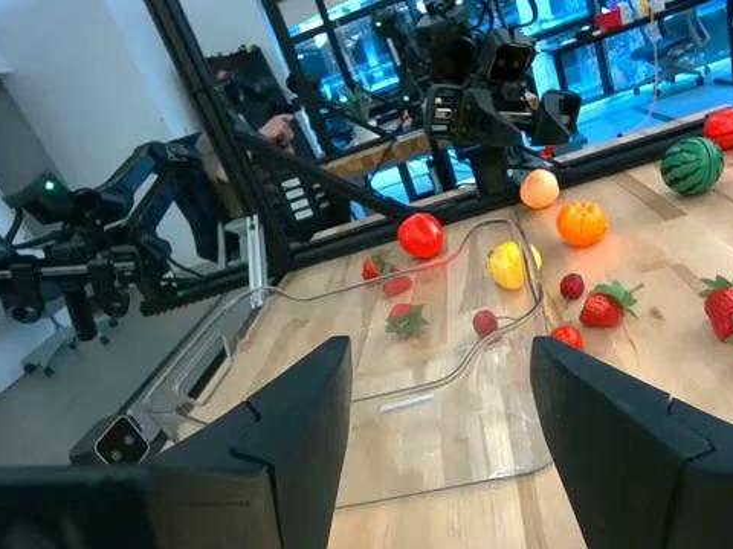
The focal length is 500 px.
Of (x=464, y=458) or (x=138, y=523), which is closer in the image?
(x=138, y=523)

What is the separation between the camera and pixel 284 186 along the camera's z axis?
857 mm

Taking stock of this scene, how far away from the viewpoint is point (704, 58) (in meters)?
3.032

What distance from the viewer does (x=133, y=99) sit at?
141.64 inches

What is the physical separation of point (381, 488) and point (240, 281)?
0.604 metres

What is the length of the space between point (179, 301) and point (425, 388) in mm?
612

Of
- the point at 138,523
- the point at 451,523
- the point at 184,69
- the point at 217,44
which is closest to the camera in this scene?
the point at 138,523

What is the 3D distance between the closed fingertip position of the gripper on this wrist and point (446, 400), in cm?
28.3

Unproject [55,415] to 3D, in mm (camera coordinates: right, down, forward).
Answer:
(-1496, 684, 2496)

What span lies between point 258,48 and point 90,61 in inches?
66.58

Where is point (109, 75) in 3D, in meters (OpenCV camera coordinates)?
(-1.777, -1.384, 3.548)

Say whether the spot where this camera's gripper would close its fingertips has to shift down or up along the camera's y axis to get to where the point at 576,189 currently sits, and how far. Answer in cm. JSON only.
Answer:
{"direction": "up", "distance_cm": 13.9}

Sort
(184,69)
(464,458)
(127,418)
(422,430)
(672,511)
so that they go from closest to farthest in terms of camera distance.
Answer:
(672,511)
(464,458)
(422,430)
(127,418)
(184,69)

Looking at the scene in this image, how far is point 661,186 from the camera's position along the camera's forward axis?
580 millimetres

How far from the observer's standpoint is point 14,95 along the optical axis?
3643 millimetres

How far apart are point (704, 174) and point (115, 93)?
392.6 centimetres

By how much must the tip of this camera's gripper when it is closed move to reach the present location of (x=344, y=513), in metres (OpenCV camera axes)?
(-0.033, 0.134, 0.208)

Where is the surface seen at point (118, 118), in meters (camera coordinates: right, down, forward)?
(-1.764, -1.119, 3.653)

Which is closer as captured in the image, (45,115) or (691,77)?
(691,77)

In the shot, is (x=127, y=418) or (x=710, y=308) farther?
(x=127, y=418)

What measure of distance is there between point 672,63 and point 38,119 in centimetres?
439.7

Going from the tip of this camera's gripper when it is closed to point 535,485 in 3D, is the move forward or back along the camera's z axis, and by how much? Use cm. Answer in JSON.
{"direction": "forward", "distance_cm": 16.9}

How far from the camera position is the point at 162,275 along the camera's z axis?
2.844 feet

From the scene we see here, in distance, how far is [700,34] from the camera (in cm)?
298.8

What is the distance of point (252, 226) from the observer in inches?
29.20

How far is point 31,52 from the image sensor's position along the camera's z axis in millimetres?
3532

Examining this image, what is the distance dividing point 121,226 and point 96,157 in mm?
3445
